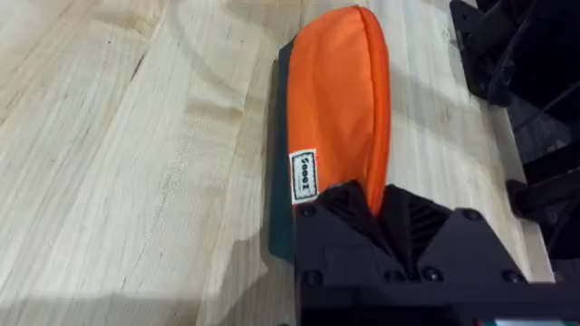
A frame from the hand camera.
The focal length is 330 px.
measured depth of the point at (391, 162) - 330 mm.
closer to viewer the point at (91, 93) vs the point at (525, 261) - The point at (91, 93).
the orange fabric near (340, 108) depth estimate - 199 mm.
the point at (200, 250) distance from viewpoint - 224 mm.
